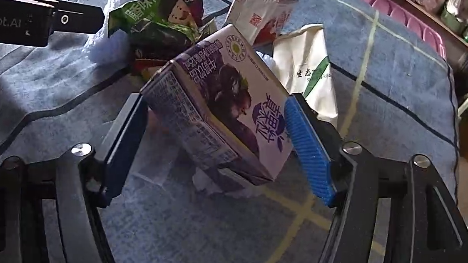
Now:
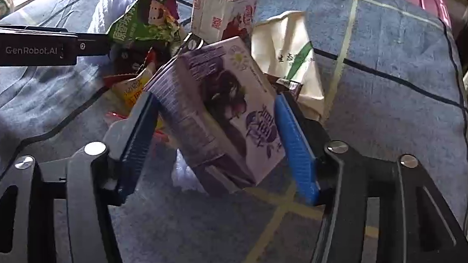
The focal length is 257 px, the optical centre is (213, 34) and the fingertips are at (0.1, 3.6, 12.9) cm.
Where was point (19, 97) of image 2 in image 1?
[27, 62]
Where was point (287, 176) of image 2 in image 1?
[305, 187]
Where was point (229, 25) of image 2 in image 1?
[266, 25]
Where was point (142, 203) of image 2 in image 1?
[164, 199]
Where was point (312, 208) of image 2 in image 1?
[326, 218]
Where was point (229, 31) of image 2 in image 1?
[263, 31]
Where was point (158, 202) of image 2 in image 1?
[181, 199]
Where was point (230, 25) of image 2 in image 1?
[266, 25]
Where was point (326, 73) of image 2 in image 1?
[344, 92]
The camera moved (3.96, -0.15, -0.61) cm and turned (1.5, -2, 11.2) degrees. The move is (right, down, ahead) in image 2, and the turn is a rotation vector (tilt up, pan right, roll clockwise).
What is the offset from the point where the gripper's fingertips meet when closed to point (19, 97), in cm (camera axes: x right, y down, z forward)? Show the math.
In image 1: (27, 62)
Lens distortion: too large to triangulate
Depth by eye ≈ 18.9 cm
Right of the camera ≈ -18.6 cm
Down from the camera ≈ 6.1 cm
From the fingertips = (right, down, depth) - fingertips = (-18.6, 6.1, 18.9) - (0.1, 3.6, 12.9) = (-18.7, 2.5, 6.0) cm
Would the fingertips close on that exact spot? no
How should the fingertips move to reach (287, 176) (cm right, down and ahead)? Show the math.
In image 1: (305, 187)
Lens distortion: too large to triangulate
Depth by eye ≈ 14.6 cm
Right of the camera ≈ 4.9 cm
Down from the camera ≈ 9.4 cm
From the fingertips = (right, down, depth) - fingertips = (4.9, 9.4, 14.6) - (0.1, 3.6, 12.9) = (4.8, 5.8, 1.7) cm
Would the fingertips close on that exact spot? no
